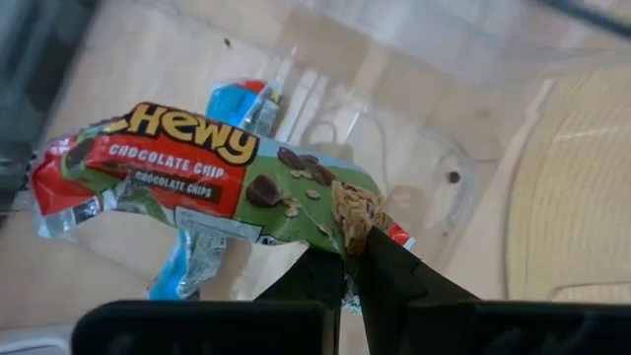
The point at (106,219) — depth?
That's 17.8 cm.
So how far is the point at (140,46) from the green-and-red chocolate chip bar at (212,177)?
Estimated: 14.7 cm.
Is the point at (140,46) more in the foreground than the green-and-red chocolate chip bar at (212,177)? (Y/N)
N
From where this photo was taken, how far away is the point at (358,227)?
It's about 8.3 cm away.
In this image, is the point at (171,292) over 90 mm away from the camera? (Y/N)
Y
